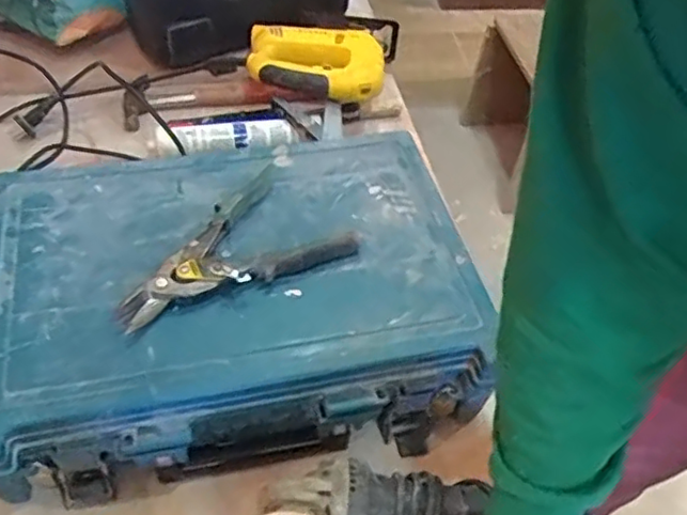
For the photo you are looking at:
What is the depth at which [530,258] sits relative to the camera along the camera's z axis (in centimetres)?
40.0

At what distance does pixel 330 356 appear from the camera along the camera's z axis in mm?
605

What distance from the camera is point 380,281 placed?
26.10 inches

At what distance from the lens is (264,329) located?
61.9 cm

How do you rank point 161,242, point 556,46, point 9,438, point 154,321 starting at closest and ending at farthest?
point 556,46, point 9,438, point 154,321, point 161,242

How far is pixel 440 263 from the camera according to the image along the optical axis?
68.2 centimetres

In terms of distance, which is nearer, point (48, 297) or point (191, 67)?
point (48, 297)

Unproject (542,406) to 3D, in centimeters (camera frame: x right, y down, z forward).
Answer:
(12.0, 9.0, 41.5)

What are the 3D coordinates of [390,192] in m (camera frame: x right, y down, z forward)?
(0.051, -0.071, 0.745)

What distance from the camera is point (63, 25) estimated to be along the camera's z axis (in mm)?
1018

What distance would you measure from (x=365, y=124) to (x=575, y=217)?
26.17 inches

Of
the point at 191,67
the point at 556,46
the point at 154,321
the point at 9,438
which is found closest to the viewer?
the point at 556,46

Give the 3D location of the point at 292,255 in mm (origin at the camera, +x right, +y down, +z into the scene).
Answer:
(-50, -2, 653)

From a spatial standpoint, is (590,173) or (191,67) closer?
(590,173)

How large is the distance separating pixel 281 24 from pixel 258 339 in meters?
0.580

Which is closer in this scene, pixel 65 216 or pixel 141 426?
pixel 141 426

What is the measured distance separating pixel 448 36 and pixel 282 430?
187.2 cm

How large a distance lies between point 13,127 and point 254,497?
2.050 ft

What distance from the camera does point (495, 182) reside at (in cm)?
179.1

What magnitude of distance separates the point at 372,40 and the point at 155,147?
0.351 metres

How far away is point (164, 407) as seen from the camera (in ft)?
1.867

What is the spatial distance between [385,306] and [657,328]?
287 millimetres

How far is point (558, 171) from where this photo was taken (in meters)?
0.365
